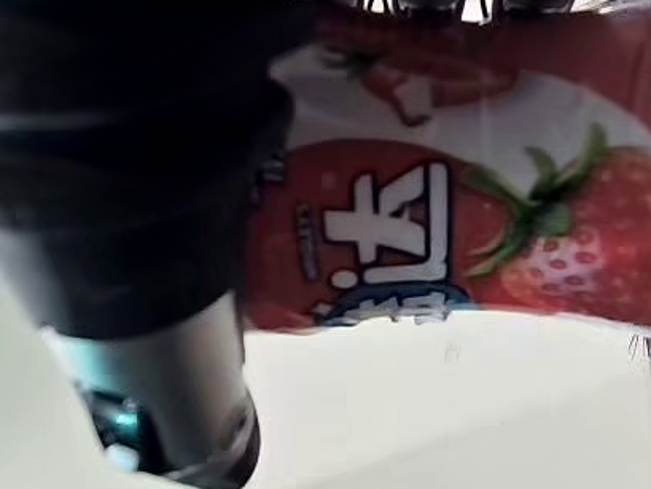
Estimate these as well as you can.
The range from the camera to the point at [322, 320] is 88 mm.
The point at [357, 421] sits 784 mm from the camera.
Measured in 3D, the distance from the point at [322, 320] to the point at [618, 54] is 65 mm.
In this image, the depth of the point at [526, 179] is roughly 77 mm.
